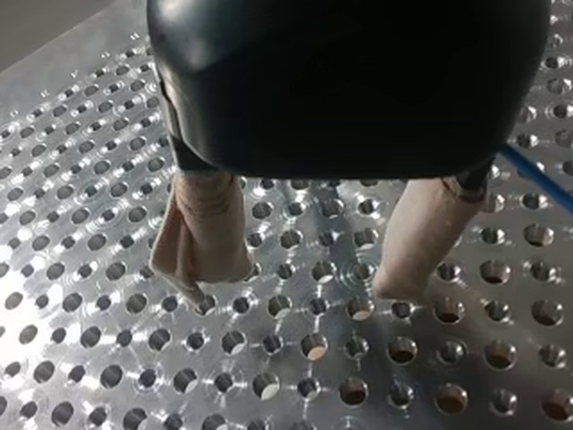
**Range to the spot at pixel (x=49, y=303), in centimeters? Leave out the unit.**
21.7

**Depth reading at the spot at pixel (x=40, y=337), in centimeters? Leave out the unit.**
20.8

**How far into the scene is the spot at pixel (x=38, y=321), counting from the camera, in centimeters? Leave out the unit.**
21.3

**Please verify whether the lens is less than 30cm from the spot at pixel (x=217, y=307). (Y/N)**
Y

**What depth would a depth sensor at the camera report for the spot at pixel (x=462, y=323), in centimeters? Leave out the unit.**
16.9

**What's the range from the camera to the spot at pixel (x=355, y=214), in centimeters? Leave out the unit.**
20.5

**What distance is the spot at pixel (x=79, y=67) from the camera at, in centimeters? Leave out the unit.**
31.6

